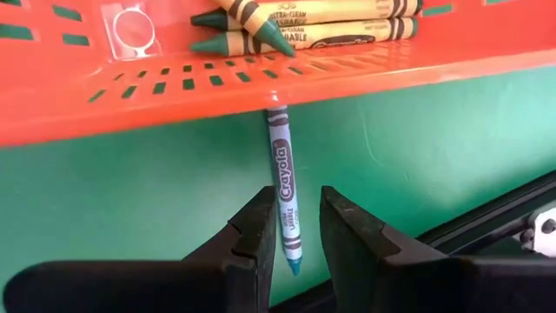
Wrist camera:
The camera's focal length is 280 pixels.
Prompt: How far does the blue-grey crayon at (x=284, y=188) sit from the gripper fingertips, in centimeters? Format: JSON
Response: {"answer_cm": 2.2}

